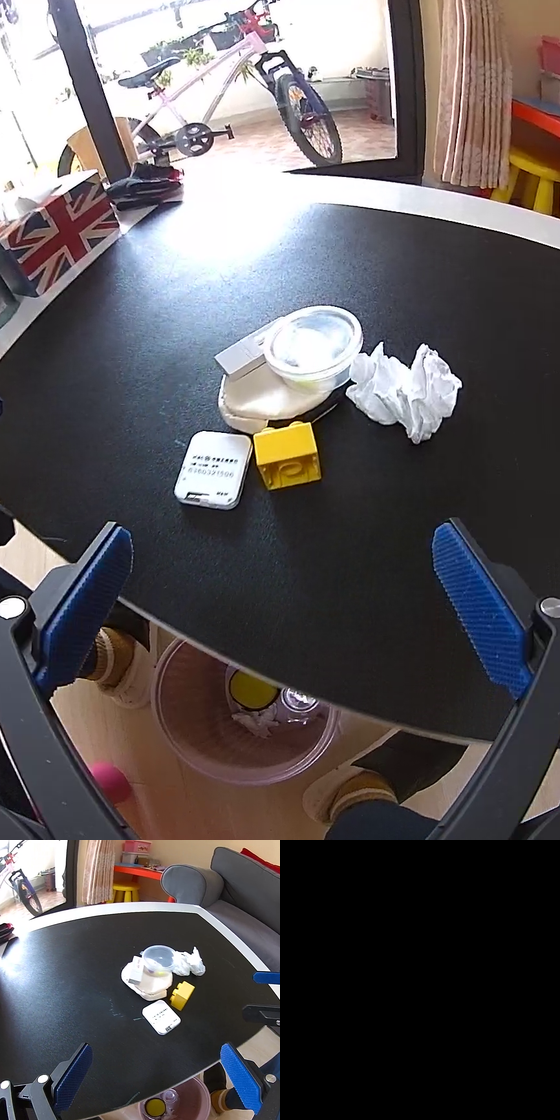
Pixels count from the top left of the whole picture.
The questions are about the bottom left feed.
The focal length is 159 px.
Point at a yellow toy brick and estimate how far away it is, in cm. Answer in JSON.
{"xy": [182, 992], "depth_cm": 22.8}
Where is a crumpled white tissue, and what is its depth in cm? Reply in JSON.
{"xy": [190, 962], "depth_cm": 26.1}
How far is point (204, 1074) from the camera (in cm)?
60.3
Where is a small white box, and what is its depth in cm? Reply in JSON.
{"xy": [136, 971], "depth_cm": 24.1}
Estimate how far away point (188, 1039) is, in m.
0.220
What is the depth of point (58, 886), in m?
1.453
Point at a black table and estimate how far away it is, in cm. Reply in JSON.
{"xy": [65, 994], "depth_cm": 22.1}
